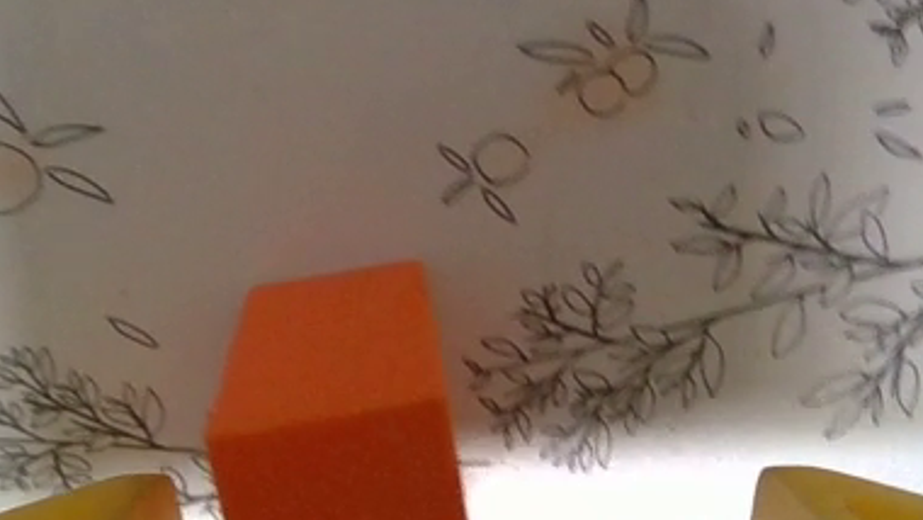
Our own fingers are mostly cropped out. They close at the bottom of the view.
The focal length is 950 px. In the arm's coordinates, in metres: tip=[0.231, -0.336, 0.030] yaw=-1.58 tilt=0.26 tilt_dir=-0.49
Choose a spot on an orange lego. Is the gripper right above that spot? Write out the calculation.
Orange lego: pixel (331, 421)
Where the gripper would land: (468, 513)
Error right in the picture ≈ -0.012 m
Error up in the picture ≈ 0.018 m
Picture right, in the arm's axes = (cos(yaw), sin(yaw)) = (cos(-1.58), sin(-1.58)) = (-0.009, -1.000)
Picture up, in the arm's axes = (-sin(yaw), cos(yaw)) = (1.000, -0.009)
Move = error right × picture right + error up × picture up = -0.012 × (-0.009, -1.000) + 0.018 × (1.000, -0.009) = (0.018, 0.012) m
Goal = tip + move = (0.231, -0.336) + (0.018, 0.012) = (0.249, -0.324) m
Length of the move = √(0.018² + 0.012²) = 0.022 m
Lined up (within 0.02 m)? 0.022 ≥ 0.02, so no
